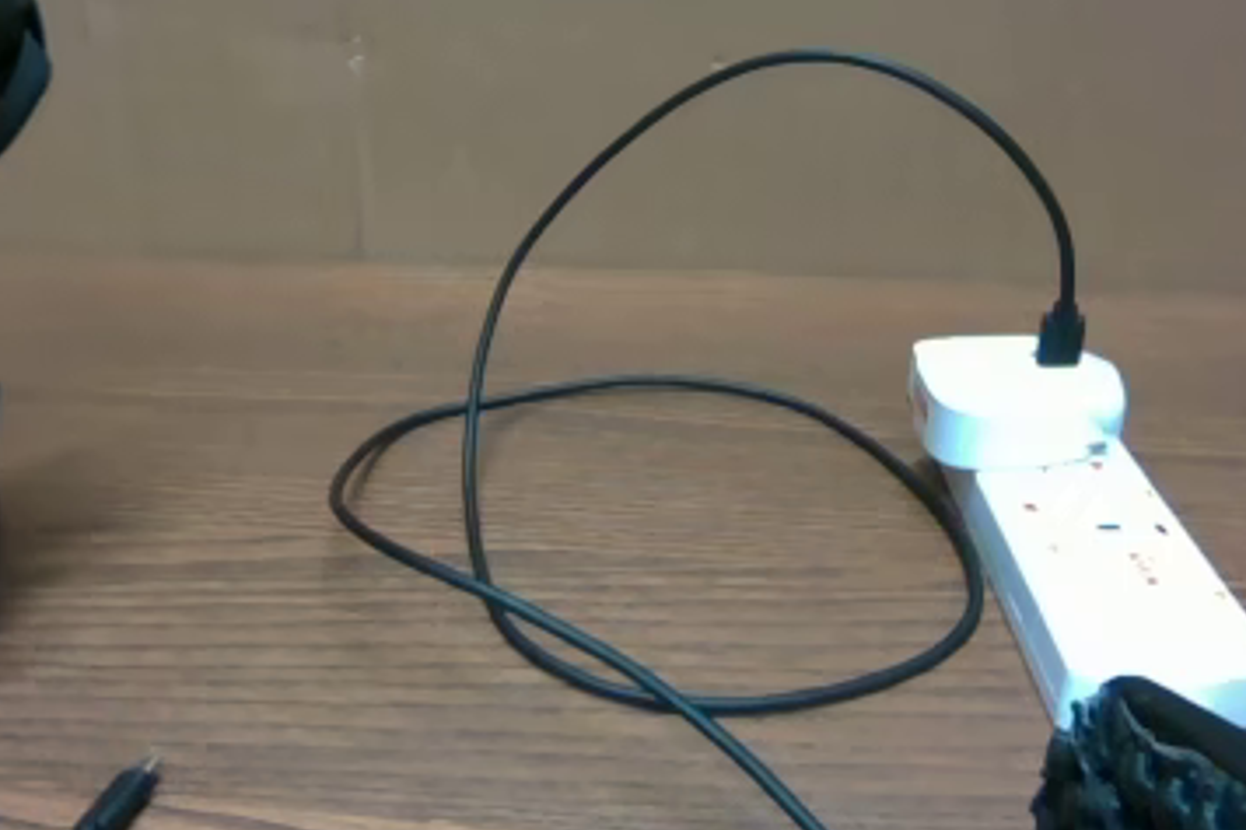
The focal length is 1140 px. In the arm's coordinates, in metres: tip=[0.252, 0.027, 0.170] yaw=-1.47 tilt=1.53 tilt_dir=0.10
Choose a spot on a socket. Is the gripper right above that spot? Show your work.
Socket: at (1104, 548)
Spot straight below the gripper: below the picture
Error right in the picture ≈ 0.178 m
Error up in the picture ≈ 0.220 m
Picture right, in the arm's axes = (cos(yaw), sin(yaw)) = (cos(-1.47), sin(-1.47)) = (0.101, -0.995)
Picture up, in the arm's axes = (-sin(yaw), cos(yaw)) = (0.995, 0.101)
Move = error right × picture right + error up × picture up = 0.178 × (0.101, -0.995) + 0.220 × (0.995, 0.101) = (0.237, -0.155) m
Target = tip + move = (0.252, 0.027) + (0.237, -0.155) = (0.489, -0.128) m
Length of the move = √(0.237² + (-0.155)²) = 0.283 m
Lined up (within 0.02 m)? 0.283 ≥ 0.02, so no
